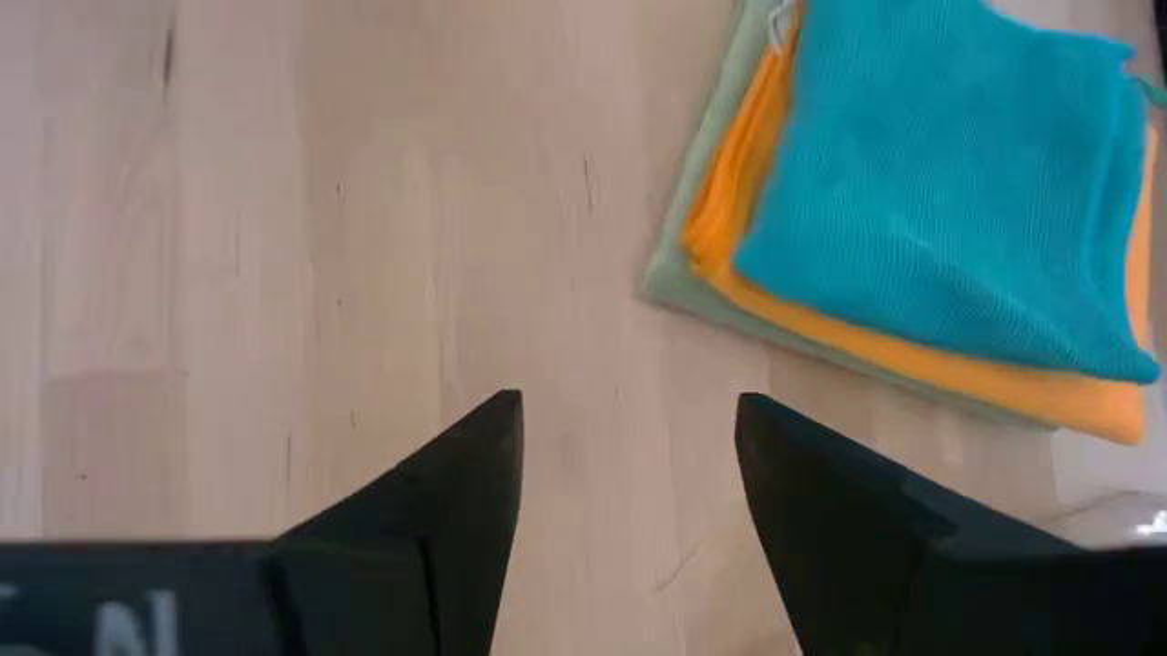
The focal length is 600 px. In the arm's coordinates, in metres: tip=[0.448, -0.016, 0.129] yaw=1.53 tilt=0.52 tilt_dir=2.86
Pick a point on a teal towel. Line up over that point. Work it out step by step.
Teal towel: pixel (941, 230)
Where the gripper would land: (562, 422)
Offset right in the picture ≈ 0.133 m
Offset up in the picture ≈ 0.070 m
Picture right, in the arm's axes = (cos(yaw), sin(yaw)) = (cos(1.53), sin(1.53)) = (0.041, 0.999)
Picture up, in the arm's axes = (-sin(yaw), cos(yaw)) = (-0.999, 0.041)
Move = offset right * picture right + offset up * picture up = 0.133 * (0.041, 0.999) + 0.070 * (-0.999, 0.041) = (-0.064, 0.136) m
Goal = tip + move = (0.448, -0.016) + (-0.064, 0.136) = (0.384, 0.120) m
Distance to move = sqrt((-0.064)^2 + 0.136^2) = 0.150 m
Lined up before the move (within 0.02 m)? 0.150 >= 0.02, so no
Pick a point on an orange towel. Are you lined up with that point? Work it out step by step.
Orange towel: pixel (1076, 401)
Where the gripper would land: (562, 422)
Offset right in the picture ≈ 0.199 m
Offset up in the picture ≈ 0.009 m
Picture right, in the arm's axes = (cos(yaw), sin(yaw)) = (cos(1.53), sin(1.53)) = (0.041, 0.999)
Picture up, in the arm's axes = (-sin(yaw), cos(yaw)) = (-0.999, 0.041)
Move = offset right * picture right + offset up * picture up = 0.199 * (0.041, 0.999) + 0.009 * (-0.999, 0.041) = (-0.001, 0.199) m
Goal = tip + move = (0.448, -0.016) + (-0.001, 0.199) = (0.447, 0.183) m
Distance to move = sqrt((-0.001)^2 + 0.199^2) = 0.199 m
Lined up (within 0.02 m)? 0.199 >= 0.02, so no
